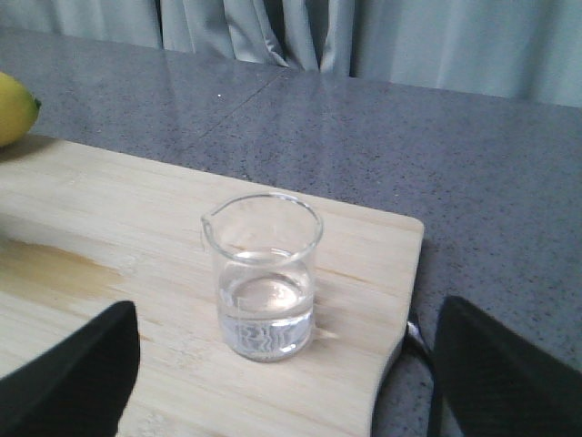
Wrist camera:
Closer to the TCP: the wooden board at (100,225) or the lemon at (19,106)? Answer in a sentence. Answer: Between the wooden board at (100,225) and the lemon at (19,106), my fingertips are closest to the wooden board.
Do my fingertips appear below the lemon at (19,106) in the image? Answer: Yes.
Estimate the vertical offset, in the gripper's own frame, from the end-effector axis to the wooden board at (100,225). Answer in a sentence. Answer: The up/down move of the end effector in its own frame that lines it up with the wooden board at (100,225) is 0.037 m down.
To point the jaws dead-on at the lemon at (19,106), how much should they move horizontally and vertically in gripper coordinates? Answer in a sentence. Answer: In the gripper's frame, pointing the fingers straight at the lemon at (19,106) calls for a shift of 0.203 m left and 0.024 m up.
